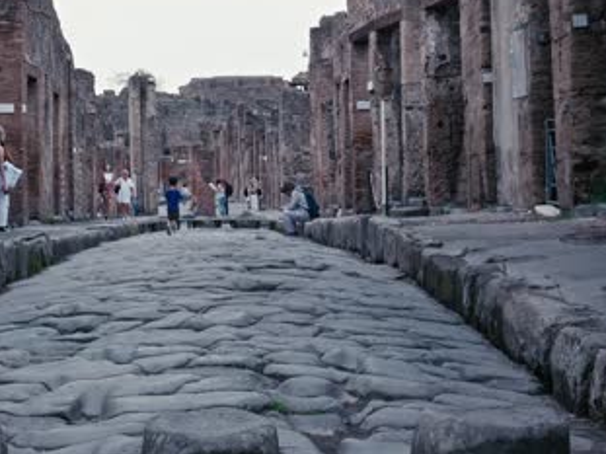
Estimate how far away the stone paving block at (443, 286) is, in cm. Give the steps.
Endpoints: (452, 256), (453, 310)
Real size ≈ 32.8 cm
Apparent size = √((453 − 452)² + (310 − 256)²) = 54 px
Focal length ≈ 1270 px
Distance = focal length × real size ÷ apparent size = 1270 × 32.8 ÷ 54 = 771.4 cm
